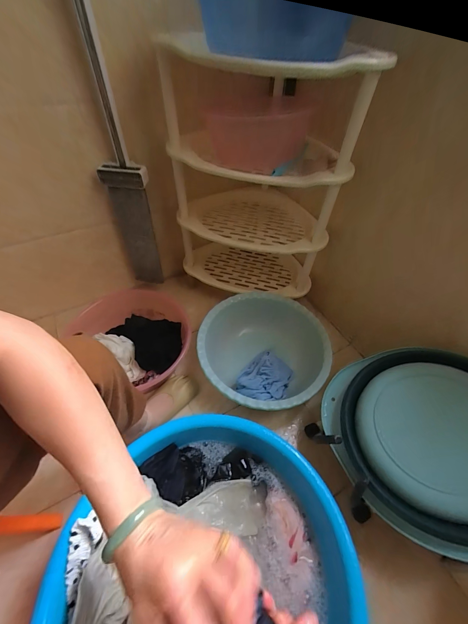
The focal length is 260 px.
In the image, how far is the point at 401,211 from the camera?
2.206 ft

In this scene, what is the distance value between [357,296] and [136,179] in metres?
0.73

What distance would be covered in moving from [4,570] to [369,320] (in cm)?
105.4

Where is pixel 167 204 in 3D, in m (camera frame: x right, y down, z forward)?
(-0.202, -0.327, 0.801)

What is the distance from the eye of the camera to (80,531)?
0.45 meters

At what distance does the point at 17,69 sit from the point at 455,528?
45.41 inches

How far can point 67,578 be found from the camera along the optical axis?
0.42 metres

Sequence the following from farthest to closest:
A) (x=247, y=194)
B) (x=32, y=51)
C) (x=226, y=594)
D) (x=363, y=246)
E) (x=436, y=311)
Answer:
(x=247, y=194) → (x=363, y=246) → (x=436, y=311) → (x=32, y=51) → (x=226, y=594)

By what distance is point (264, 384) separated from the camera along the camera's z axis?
2.363ft

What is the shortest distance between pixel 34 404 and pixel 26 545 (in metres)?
0.55

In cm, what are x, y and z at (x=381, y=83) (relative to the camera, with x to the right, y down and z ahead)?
(26.2, -40.4, 46.7)

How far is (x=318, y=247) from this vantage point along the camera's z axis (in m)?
0.77

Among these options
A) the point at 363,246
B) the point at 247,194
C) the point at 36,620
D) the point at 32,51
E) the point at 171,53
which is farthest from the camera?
the point at 247,194

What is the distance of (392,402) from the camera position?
21.88 inches

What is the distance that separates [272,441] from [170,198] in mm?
697

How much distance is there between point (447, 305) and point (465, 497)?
0.42 metres

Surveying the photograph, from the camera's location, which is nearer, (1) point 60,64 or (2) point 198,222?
(1) point 60,64

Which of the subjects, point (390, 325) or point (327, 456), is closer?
point (327, 456)

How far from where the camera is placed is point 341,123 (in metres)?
0.72

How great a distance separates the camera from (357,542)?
22.65 inches

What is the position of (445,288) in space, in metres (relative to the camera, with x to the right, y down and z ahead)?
(0.526, -0.058, 0.656)

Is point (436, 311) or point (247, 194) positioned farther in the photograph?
point (247, 194)

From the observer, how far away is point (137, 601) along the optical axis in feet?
0.72
